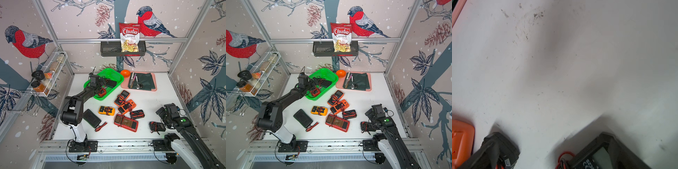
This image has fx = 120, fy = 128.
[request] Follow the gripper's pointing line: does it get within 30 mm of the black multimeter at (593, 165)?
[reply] No.
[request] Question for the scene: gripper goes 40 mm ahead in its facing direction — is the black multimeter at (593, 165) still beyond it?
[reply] No.
